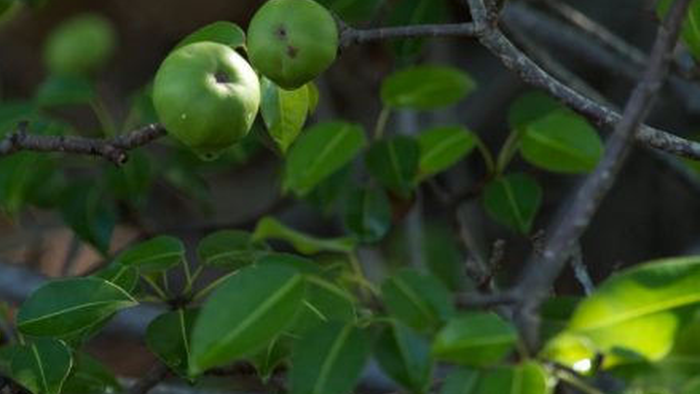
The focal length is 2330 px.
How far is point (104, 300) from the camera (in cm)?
78.2
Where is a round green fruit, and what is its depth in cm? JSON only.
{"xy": [206, 96], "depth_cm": 75.7}
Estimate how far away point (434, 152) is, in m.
0.998
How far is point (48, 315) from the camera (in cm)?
78.9
